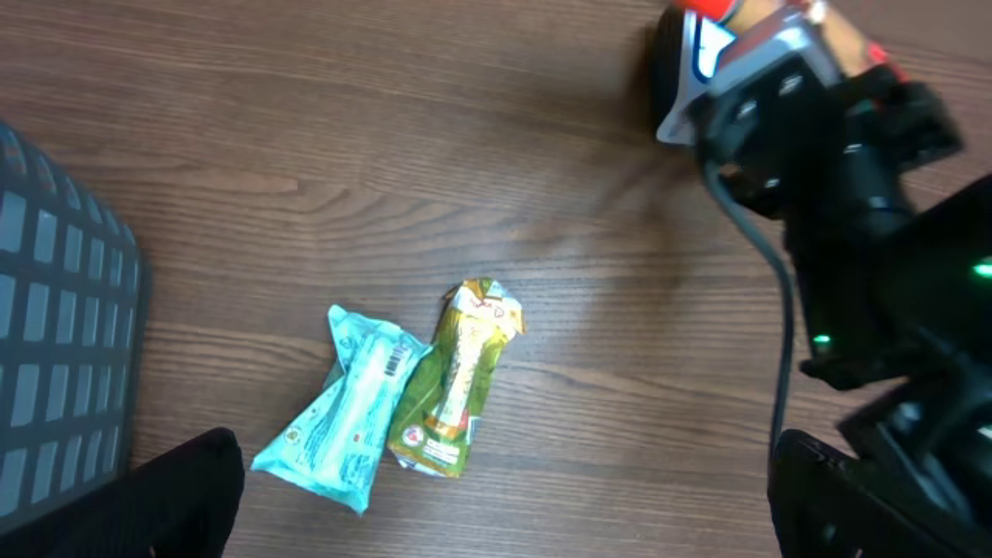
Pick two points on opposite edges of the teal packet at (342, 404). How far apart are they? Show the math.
Physical size ≈ 12.2 cm
Opposite edges: (308, 489), (377, 320)
Apparent size = √((377 − 308)² + (489 − 320)²) = 183 px
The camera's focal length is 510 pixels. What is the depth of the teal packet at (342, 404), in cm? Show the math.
Depth = focal length × physical size ÷ apparent size = 510 × 12.2 ÷ 183 = 34.0 cm
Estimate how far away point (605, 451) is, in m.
0.40
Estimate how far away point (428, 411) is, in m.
0.35
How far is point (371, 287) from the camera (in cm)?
39.4
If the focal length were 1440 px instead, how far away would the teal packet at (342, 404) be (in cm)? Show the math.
Depth = focal length × physical size ÷ apparent size = 1440 × 12.2 ÷ 183 = 96.0 cm
